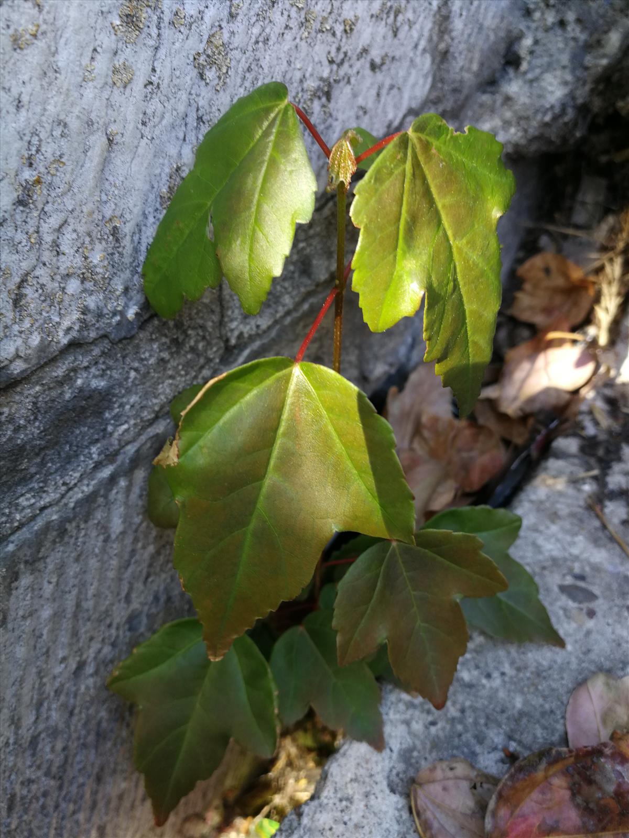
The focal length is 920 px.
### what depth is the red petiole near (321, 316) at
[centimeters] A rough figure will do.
23

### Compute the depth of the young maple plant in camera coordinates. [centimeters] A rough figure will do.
22

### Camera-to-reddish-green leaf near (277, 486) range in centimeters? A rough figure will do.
22

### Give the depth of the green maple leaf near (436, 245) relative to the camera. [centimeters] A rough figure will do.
21

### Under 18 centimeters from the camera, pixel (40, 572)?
No

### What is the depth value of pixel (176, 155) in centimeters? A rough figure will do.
22

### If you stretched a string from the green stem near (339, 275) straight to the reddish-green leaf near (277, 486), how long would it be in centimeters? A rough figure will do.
6

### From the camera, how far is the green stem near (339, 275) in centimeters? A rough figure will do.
23

